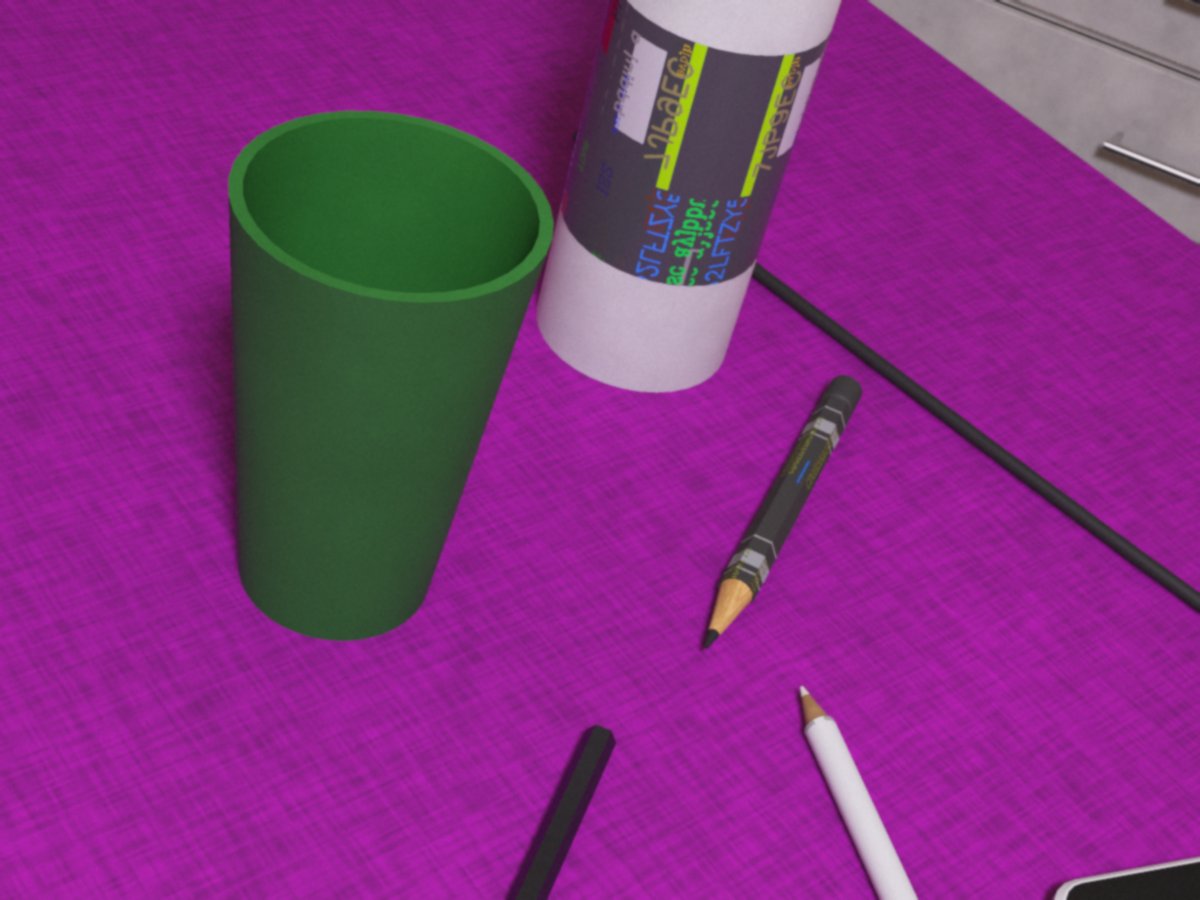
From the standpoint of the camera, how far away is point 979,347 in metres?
0.589

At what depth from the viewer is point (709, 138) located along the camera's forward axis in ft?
1.567

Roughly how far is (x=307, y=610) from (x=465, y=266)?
0.298 feet

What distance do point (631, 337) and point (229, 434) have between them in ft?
0.389

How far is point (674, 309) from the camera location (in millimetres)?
516

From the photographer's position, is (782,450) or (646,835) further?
(782,450)

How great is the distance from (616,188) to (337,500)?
14.1 centimetres

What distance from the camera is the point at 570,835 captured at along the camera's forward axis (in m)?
0.405

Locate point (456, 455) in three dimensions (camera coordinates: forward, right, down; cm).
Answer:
(40.6, -3.2, 0.1)

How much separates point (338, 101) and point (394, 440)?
262 mm

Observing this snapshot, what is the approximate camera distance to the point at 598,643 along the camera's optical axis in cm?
45.7

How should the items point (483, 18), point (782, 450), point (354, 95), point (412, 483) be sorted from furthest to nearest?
point (483, 18), point (354, 95), point (782, 450), point (412, 483)

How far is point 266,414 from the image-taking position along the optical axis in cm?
39.3

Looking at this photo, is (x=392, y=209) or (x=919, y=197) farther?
(x=919, y=197)

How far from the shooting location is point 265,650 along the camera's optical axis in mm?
433

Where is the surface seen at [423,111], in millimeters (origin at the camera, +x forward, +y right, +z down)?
(625, -61, -117)

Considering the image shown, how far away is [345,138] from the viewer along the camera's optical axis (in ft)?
1.333
